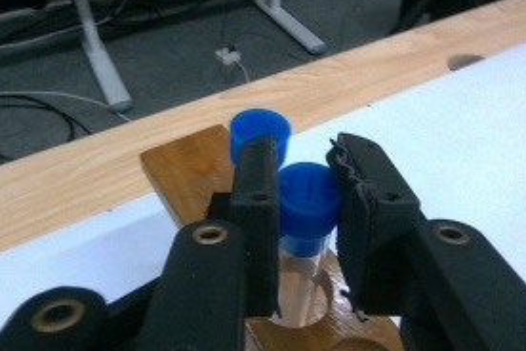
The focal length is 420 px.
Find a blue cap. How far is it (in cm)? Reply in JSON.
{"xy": [307, 185], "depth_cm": 9.5}
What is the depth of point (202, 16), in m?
1.766
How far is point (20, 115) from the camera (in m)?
1.292
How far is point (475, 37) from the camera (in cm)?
43.9
